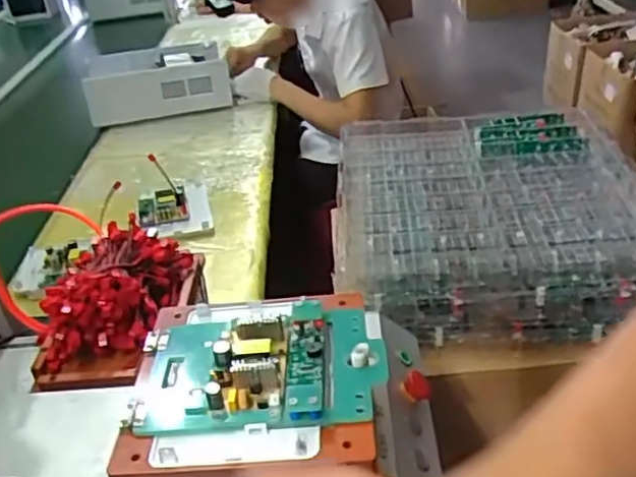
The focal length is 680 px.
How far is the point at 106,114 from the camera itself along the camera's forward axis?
59.66 inches

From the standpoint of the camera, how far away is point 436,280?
770 mm

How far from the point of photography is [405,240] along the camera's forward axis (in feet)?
2.615

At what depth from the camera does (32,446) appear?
0.572 metres

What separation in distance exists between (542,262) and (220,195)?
0.673m

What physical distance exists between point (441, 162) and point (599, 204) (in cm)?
22.7

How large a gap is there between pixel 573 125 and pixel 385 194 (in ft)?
1.000

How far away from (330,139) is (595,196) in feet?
3.181

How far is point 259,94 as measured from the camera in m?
1.650

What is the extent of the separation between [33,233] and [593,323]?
0.891 m

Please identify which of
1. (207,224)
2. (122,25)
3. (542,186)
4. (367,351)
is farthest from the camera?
(122,25)

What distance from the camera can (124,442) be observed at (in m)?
0.512

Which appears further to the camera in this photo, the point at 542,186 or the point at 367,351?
the point at 542,186

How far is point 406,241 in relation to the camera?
2.612ft

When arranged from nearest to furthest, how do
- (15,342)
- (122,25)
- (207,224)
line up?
(15,342) < (207,224) < (122,25)

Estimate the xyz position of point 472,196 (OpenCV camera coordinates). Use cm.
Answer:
(20.0, -5.4, 87.9)

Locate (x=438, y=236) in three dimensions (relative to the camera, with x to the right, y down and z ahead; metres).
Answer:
(0.143, -0.003, 0.809)

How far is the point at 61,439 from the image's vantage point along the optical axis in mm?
579

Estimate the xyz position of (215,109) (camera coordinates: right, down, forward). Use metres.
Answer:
(-0.244, -0.306, 1.590)

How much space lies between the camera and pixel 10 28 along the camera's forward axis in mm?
2539

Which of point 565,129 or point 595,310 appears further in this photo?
point 565,129

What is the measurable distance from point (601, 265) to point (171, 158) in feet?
3.032

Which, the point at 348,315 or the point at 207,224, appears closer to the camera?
the point at 348,315
